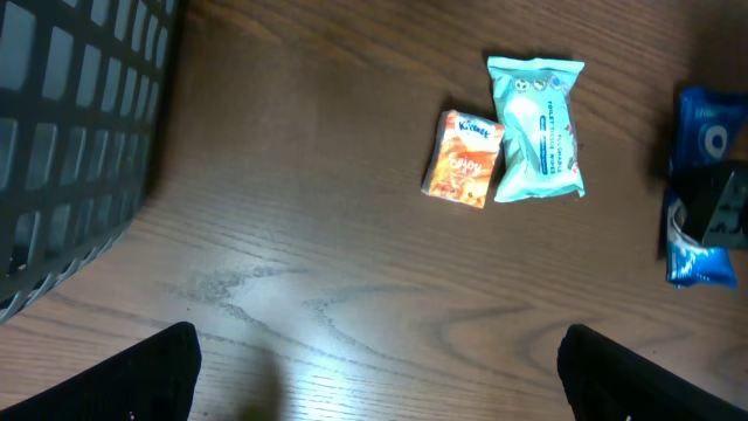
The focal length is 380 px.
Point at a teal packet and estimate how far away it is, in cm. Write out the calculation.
Location: (533, 82)
Edges: (535, 59), (535, 197)
Apparent span = 197 - 59 = 138 px
Actual span ~ 11.8 cm
Depth = focal length * actual span / apparent span = 380 * 11.8 / 138 = 32.5 cm
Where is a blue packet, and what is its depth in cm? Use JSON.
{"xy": [713, 116], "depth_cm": 35.4}
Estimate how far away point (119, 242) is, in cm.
30.7
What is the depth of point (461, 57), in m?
0.332
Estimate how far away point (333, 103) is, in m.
0.320
